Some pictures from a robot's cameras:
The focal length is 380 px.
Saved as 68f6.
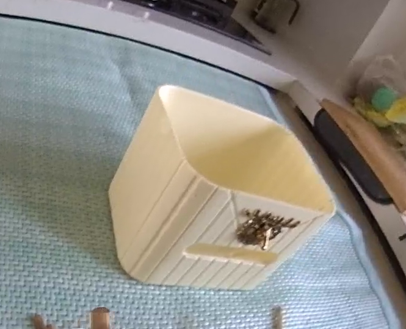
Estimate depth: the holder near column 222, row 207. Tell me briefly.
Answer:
Roughly 10.5 inches from the viewpoint.
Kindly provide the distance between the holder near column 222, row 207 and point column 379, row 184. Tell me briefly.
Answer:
Somewhere around 20.9 inches.
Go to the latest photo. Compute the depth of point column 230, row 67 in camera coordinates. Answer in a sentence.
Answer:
That's 33.2 inches.
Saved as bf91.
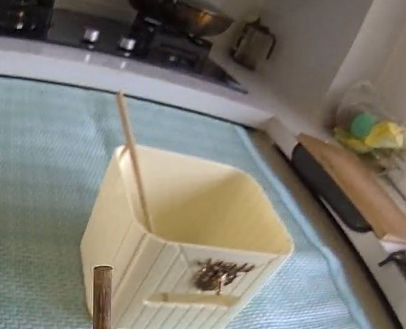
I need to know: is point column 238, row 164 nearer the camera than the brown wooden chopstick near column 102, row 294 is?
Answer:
no
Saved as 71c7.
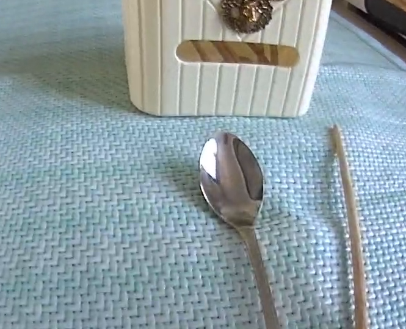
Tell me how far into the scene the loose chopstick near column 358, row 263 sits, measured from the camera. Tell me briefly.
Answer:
Roughly 8.2 inches from the viewpoint.
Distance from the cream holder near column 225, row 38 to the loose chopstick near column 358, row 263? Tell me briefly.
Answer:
Somewhere around 7.0 inches.
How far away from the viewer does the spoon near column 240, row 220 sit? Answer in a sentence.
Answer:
I'd say 8.8 inches.
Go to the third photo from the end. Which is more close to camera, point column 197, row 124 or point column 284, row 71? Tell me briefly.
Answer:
Looks like point column 197, row 124.
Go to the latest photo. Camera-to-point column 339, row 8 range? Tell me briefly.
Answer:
30.2 inches or so.
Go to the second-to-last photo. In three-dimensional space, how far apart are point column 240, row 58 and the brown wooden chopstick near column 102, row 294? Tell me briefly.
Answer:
roughly 52.8 inches
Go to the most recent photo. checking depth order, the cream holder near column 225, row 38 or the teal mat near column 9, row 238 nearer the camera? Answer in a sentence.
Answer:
The teal mat is closest.
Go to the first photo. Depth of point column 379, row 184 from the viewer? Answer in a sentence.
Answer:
I'd estimate 26.8 inches.
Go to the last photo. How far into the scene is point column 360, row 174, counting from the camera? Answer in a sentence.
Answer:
Point column 360, row 174 sits about 11.3 inches away.
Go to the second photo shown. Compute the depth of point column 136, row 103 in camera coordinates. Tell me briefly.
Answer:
Maybe 30.1 inches.
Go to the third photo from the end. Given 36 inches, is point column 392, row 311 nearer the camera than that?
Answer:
yes
